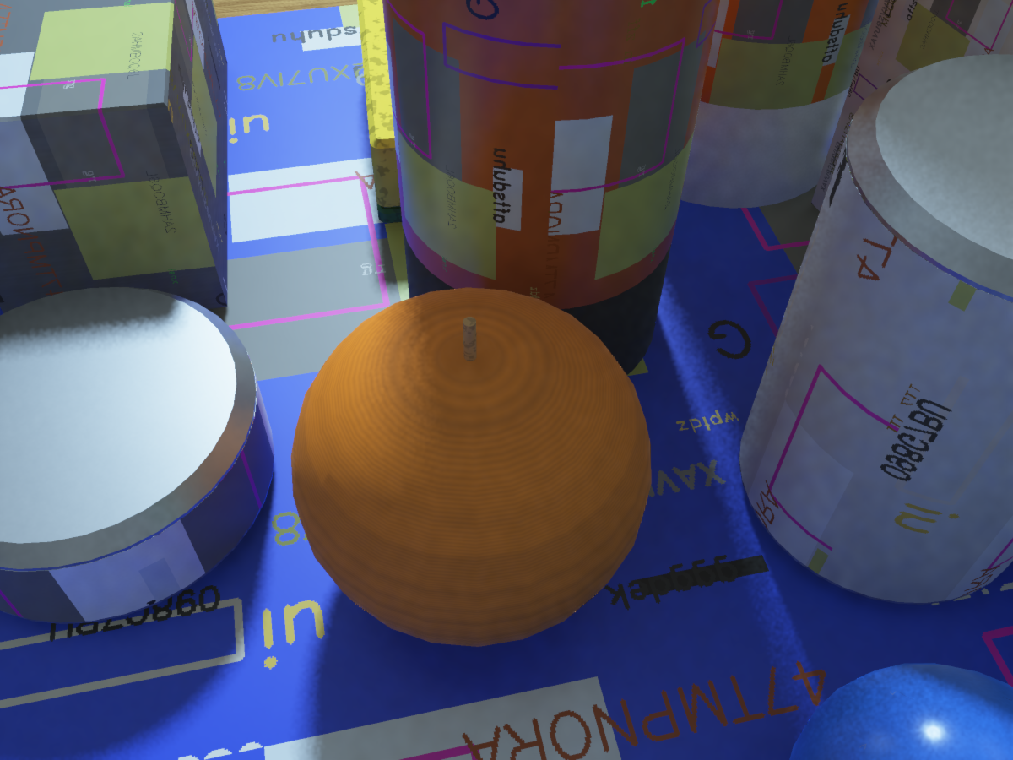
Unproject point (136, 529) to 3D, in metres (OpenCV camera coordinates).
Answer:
(-0.081, 0.033, 0.213)

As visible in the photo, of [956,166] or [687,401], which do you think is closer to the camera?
[956,166]

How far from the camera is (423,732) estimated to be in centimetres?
21.8

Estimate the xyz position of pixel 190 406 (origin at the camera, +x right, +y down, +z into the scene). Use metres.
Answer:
(-0.076, 0.006, 0.232)

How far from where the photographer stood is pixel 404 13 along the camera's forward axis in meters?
0.201

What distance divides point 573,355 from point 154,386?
0.106 meters

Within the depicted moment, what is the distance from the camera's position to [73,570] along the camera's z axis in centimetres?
21.1

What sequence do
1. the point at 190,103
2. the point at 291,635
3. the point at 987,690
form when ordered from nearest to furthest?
the point at 987,690 < the point at 291,635 < the point at 190,103

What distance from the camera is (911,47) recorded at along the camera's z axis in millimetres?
271

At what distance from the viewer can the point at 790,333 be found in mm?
216

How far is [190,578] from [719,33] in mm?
211

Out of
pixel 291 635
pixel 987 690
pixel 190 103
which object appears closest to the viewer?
pixel 987 690

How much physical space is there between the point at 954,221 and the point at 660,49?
68mm

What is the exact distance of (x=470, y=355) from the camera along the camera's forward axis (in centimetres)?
18.9

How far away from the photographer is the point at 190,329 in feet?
0.811

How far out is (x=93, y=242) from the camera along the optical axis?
0.271 m

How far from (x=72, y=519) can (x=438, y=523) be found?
3.44 inches

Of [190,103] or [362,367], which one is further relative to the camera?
[190,103]

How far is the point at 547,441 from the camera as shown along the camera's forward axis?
0.185 meters

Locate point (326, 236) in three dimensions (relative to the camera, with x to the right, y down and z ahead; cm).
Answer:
(-6.0, -4.7, 32.1)

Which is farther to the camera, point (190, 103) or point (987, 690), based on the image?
point (190, 103)

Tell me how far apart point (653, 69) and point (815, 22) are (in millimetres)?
108

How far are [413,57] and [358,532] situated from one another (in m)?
0.101
